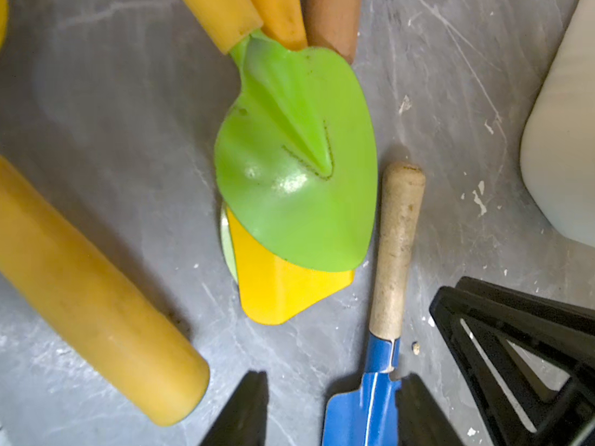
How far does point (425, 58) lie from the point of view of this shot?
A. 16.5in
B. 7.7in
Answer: B
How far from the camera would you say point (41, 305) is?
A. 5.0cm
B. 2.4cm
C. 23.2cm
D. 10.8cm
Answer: D
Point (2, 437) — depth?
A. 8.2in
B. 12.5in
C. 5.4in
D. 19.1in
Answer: C
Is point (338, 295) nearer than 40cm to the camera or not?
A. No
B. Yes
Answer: B
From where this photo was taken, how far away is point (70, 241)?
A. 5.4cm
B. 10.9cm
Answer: B
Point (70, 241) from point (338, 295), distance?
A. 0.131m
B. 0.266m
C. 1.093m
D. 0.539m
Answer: A
